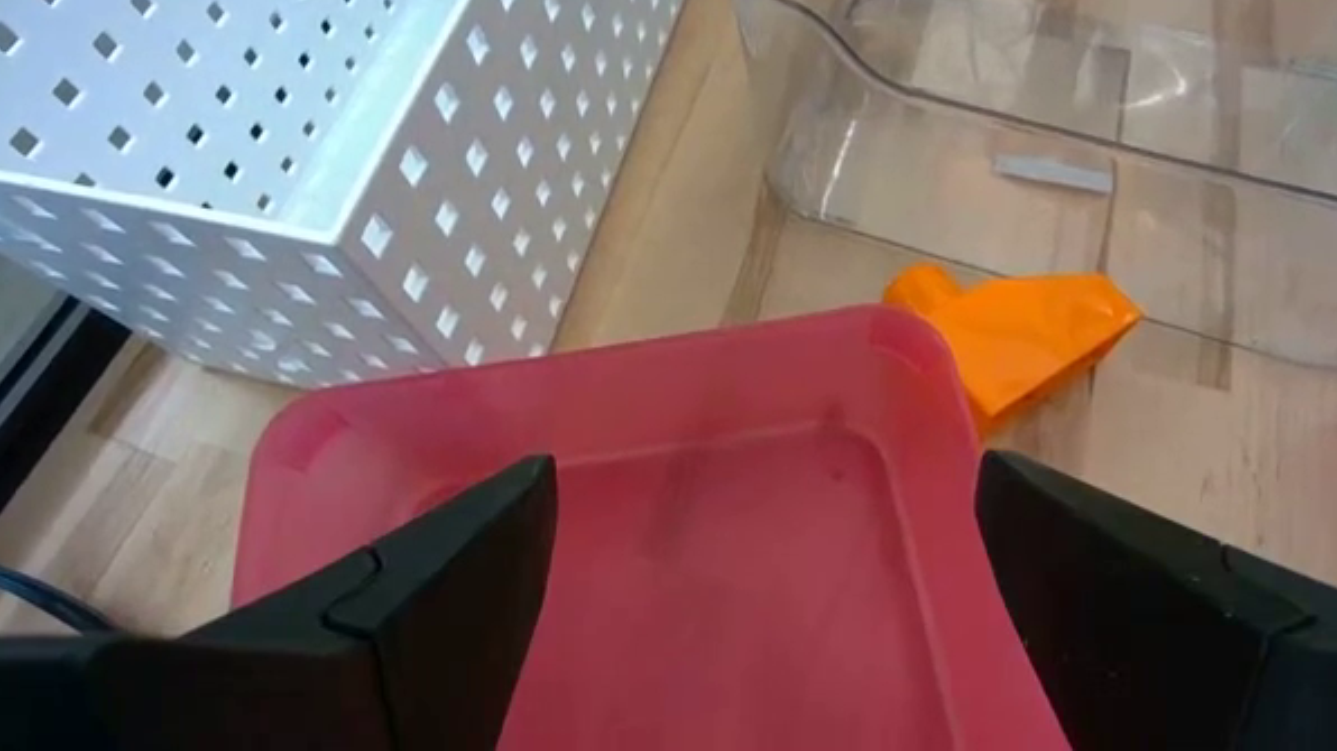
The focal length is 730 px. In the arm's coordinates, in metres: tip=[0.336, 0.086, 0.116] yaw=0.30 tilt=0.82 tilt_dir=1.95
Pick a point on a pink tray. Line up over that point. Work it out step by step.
Pink tray: pixel (772, 617)
Spot straight below the gripper: (776, 604)
Gap right in the image ≈ -0.001 m
Gap up in the image ≈ -0.004 m
Image right, in the arm's axes = (cos(yaw), sin(yaw)) = (cos(0.30), sin(0.30)) = (0.955, 0.296)
Image up, in the arm's axes = (-sin(yaw), cos(yaw)) = (-0.296, 0.955)
Move = gap right * image right + gap up * image up = -0.001 * (0.955, 0.296) + (-0.004) * (-0.296, 0.955) = (0.000, -0.004) m
New position = tip + move = (0.336, 0.086) + (0.000, -0.004) = (0.336, 0.082) m
Length of the move = sqrt(0.000^2 + (-0.004)^2) = 0.004 m
Lined up before moving (within 0.02 m)? 0.004 < 0.02, so yes
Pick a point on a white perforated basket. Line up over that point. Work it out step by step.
White perforated basket: pixel (308, 126)
Spot straight below the gripper: (776, 604)
Gap right in the image ≈ -0.194 m
Gap up in the image ≈ 0.198 m
Image right, in the arm's axes = (cos(yaw), sin(yaw)) = (cos(0.30), sin(0.30)) = (0.955, 0.296)
Image up, in the arm's axes = (-sin(yaw), cos(yaw)) = (-0.296, 0.955)
Move = gap right * image right + gap up * image up = -0.194 * (0.955, 0.296) + 0.198 * (-0.296, 0.955) = (-0.244, 0.132) m
New position = tip + move = (0.336, 0.086) + (-0.244, 0.132) = (0.092, 0.218) m
Length of the move = sqrt((-0.244)^2 + 0.132^2) = 0.277 m
Lined up before moving (within 0.02 m)? 0.277 >= 0.02, so no
